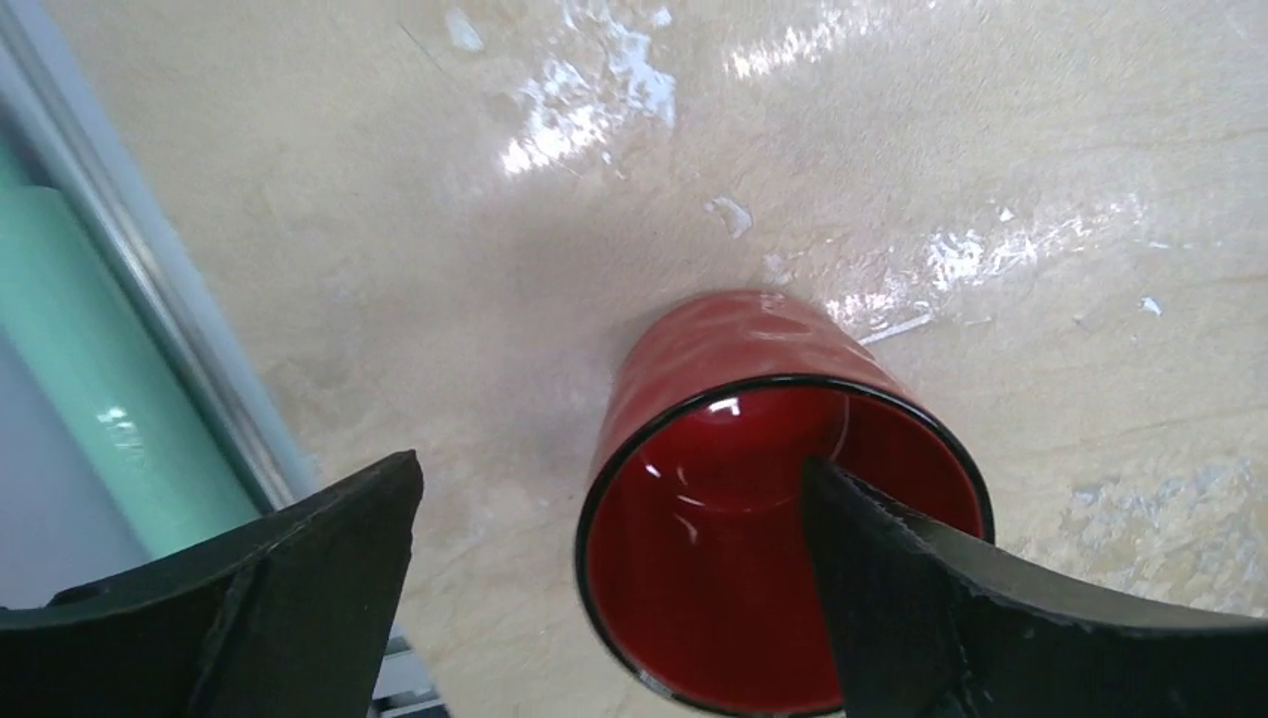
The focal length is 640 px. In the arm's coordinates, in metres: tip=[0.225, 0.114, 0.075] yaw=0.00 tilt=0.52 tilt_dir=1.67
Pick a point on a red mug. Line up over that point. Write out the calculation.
Red mug: at (751, 389)
Spot straight below the gripper: (609, 470)
Error right in the picture: about 0.029 m
Error up in the picture: about 0.027 m
Picture right, in the arm's axes = (cos(yaw), sin(yaw)) = (cos(0.00), sin(0.00)) = (1.000, 0.000)
Picture up, in the arm's axes = (-sin(yaw), cos(yaw)) = (0.000, 1.000)
Move = error right * picture right + error up * picture up = 0.029 * (1.000, 0.000) + 0.027 * (0.000, 1.000) = (0.029, 0.027) m
Goal = tip + move = (0.225, 0.114) + (0.029, 0.027) = (0.254, 0.141) m
Distance to move = sqrt(0.029^2 + 0.027^2) = 0.040 m
Lined up already (within 0.02 m)? 0.040 >= 0.02, so no
